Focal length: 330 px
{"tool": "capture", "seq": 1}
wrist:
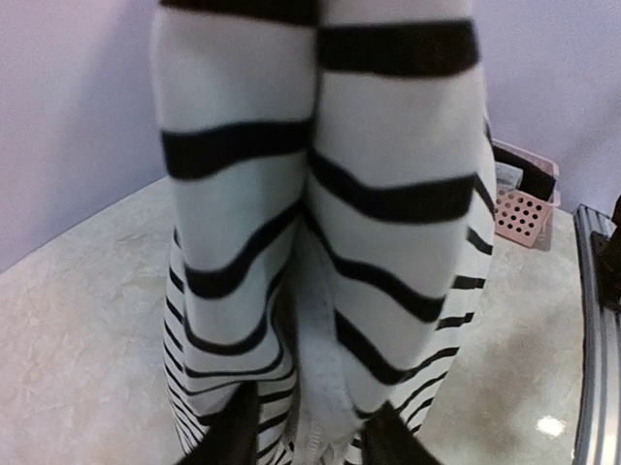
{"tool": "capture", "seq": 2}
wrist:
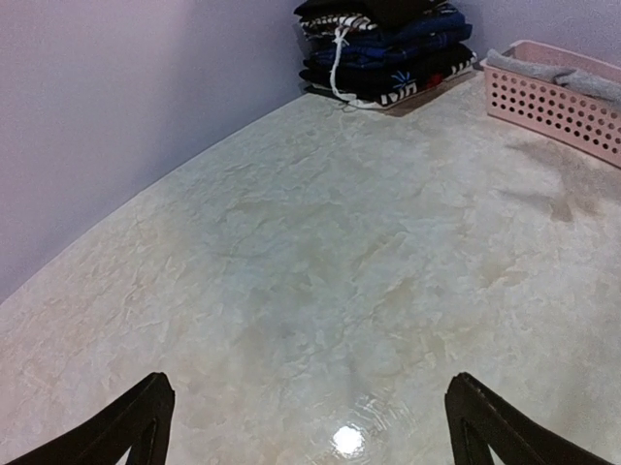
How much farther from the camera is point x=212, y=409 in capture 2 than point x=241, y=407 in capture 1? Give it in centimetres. 15.8 cm
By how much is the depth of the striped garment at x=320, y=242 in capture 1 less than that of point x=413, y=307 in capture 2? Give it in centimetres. 19.5 cm
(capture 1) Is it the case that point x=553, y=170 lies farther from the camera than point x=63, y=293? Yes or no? yes
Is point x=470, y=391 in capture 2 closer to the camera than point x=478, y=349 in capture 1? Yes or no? yes
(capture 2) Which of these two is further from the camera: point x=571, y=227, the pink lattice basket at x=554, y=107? the pink lattice basket at x=554, y=107
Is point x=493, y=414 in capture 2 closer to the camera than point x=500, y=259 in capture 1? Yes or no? yes
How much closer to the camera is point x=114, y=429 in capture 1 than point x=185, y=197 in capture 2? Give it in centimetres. 24.5 cm
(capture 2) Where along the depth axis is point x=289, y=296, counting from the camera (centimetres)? 29.8 cm
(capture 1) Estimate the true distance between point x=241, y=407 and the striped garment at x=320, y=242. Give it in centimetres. 4.8 cm
